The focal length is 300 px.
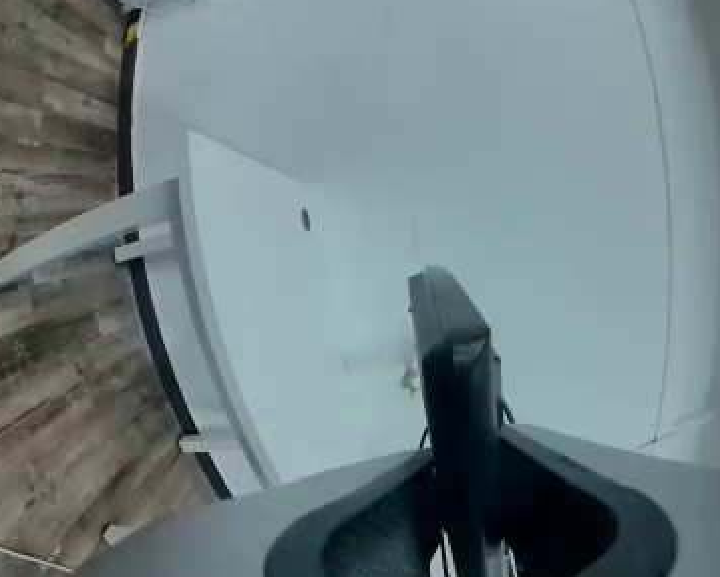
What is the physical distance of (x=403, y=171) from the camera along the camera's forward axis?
3.223ft

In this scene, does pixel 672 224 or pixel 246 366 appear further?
pixel 672 224

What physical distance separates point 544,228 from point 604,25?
0.997 meters

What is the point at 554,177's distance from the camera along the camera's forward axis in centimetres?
91.5

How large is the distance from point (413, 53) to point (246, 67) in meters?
0.590

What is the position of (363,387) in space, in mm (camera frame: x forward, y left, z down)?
(1146, -1, 369)

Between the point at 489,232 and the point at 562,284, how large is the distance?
14.54 inches

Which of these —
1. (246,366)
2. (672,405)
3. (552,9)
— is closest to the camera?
(246,366)

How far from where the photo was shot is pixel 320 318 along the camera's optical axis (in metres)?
0.949

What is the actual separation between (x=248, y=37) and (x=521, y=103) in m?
1.033

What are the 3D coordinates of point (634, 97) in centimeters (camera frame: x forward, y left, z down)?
(79.0, -108.5, -84.5)

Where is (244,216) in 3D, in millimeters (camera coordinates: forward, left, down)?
(556, 209, -125)

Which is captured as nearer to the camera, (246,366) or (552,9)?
(246,366)

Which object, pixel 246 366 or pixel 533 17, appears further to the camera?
pixel 533 17

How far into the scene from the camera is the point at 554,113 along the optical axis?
86.9 centimetres

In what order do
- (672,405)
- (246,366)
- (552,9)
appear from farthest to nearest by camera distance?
(672,405)
(552,9)
(246,366)

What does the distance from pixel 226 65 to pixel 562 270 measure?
57.86 inches

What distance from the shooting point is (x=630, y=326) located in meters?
0.977

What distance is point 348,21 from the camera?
90.9 cm

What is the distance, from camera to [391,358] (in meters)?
1.054

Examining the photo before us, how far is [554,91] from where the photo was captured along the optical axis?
852 mm

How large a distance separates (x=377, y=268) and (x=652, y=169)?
4.121 feet

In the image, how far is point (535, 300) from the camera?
3.304ft
